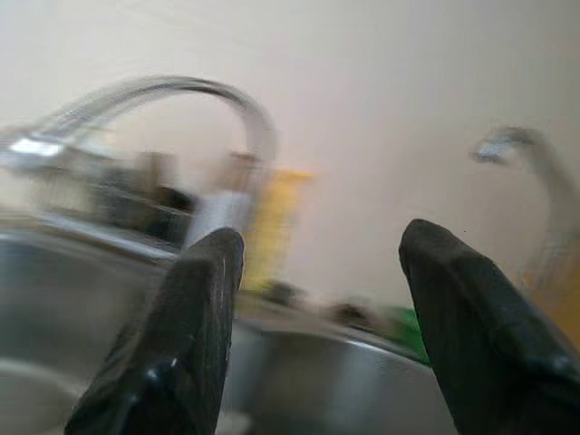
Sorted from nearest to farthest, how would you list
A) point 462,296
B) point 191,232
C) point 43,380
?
point 462,296 → point 43,380 → point 191,232

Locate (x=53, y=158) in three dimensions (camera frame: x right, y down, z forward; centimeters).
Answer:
(-20.7, -4.7, 32.0)

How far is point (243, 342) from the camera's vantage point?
1.278 feet

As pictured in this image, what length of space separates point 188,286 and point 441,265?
0.050 metres

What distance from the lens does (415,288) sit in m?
0.091

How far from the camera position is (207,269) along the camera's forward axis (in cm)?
7.1

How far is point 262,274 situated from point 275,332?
11.5cm

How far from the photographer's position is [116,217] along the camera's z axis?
0.506m

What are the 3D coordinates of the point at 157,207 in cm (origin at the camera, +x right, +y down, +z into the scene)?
(-18.0, -0.7, 49.7)

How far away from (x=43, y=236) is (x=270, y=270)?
0.979 ft

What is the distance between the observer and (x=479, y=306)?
6.2 cm

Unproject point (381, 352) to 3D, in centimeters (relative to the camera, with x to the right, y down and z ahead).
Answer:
(12.0, 18.6, 48.9)

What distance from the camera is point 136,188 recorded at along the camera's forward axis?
507 mm

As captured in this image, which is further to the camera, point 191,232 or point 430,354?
point 191,232

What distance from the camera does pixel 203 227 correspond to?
0.527m

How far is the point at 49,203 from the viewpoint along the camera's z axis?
0.499 m

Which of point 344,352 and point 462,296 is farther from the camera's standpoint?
point 344,352

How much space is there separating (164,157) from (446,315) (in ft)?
1.809

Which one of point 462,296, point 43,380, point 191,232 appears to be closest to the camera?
point 462,296

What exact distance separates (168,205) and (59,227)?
140 mm

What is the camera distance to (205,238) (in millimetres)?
91

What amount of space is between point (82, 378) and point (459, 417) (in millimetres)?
471

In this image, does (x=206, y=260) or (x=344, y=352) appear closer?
(x=206, y=260)
